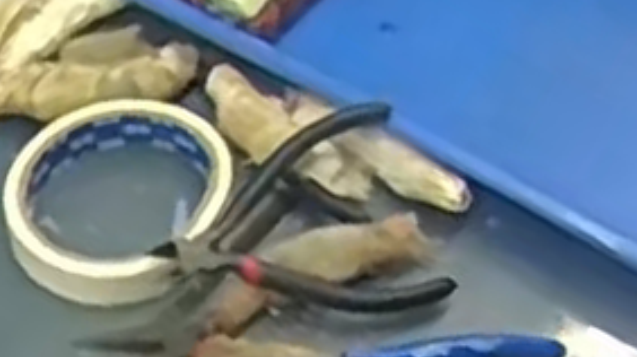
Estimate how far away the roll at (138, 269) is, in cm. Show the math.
Endpoints: (0, 199), (230, 199)
Physical size ≈ 9.6 cm
Apparent size = 230 - 0 = 230 px
Focal length ≈ 1440 px
Depth = focal length * physical size / apparent size = 1440 * 9.6 / 230 = 60.1 cm
